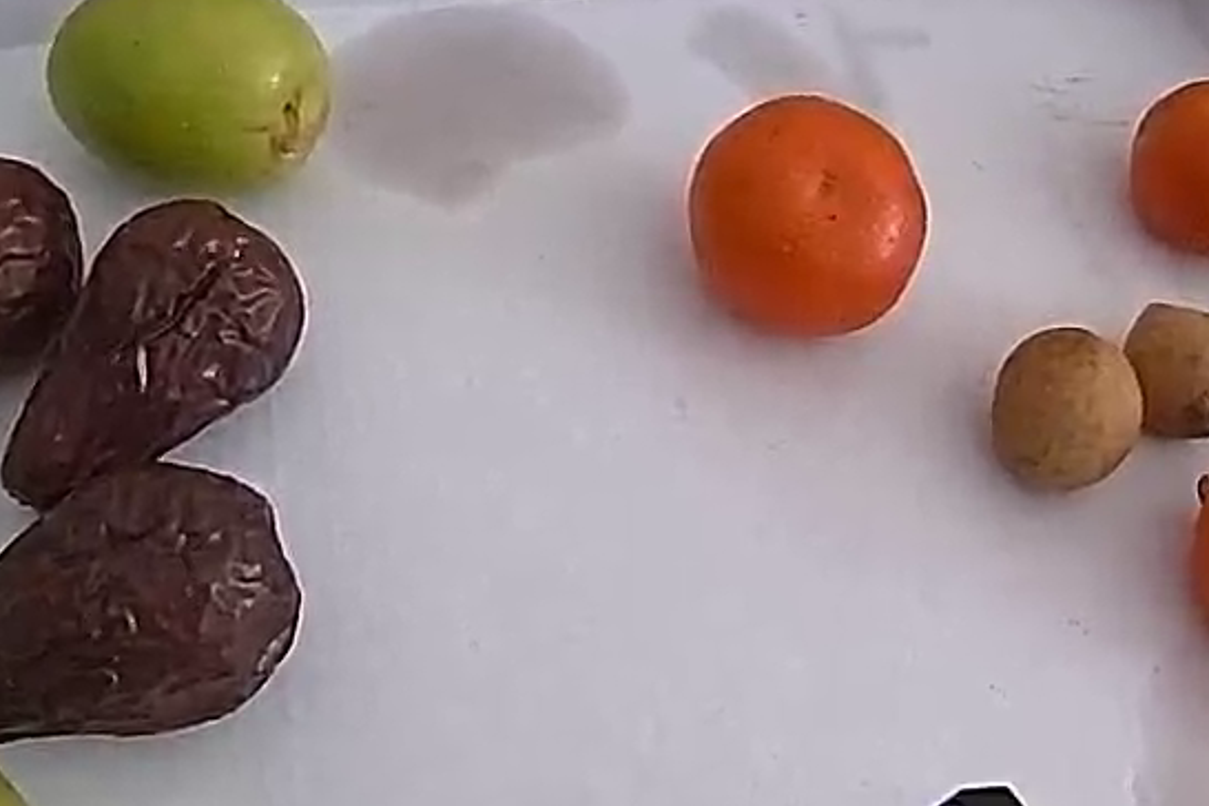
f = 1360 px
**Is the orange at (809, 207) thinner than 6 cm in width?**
Yes.

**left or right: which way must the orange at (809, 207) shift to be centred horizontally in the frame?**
Left.

